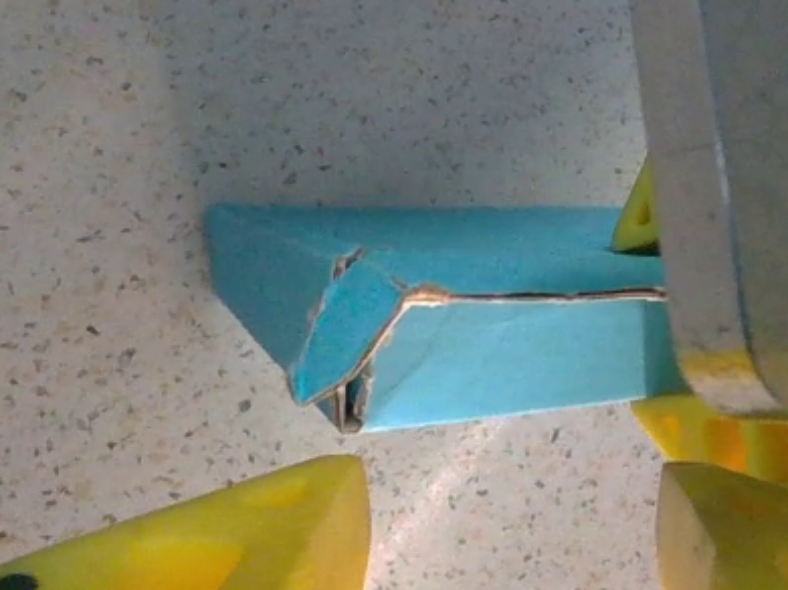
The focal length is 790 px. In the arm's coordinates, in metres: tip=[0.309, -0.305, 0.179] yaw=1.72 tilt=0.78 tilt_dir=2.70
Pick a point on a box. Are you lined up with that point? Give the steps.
Box: at (502, 316)
Spot straight below the gripper: (250, 395)
Gap right in the picture ≈ 0.014 m
Gap up in the picture ≈ 0.022 m
Picture right, in the arm's axes = (cos(yaw), sin(yaw)) = (cos(1.72), sin(1.72)) = (-0.149, 0.989)
Picture up, in the arm's axes = (-sin(yaw), cos(yaw)) = (-0.989, -0.149)
Move = gap right * picture right + gap up * picture up = 0.014 * (-0.149, 0.989) + 0.022 * (-0.989, -0.149) = (-0.024, 0.011) m
New position = tip + move = (0.309, -0.305) + (-0.024, 0.011) = (0.285, -0.294) m
Length of the move = sqrt((-0.024)^2 + 0.011^2) = 0.026 m
Lined up (within 0.02 m)? 0.026 >= 0.02, so no
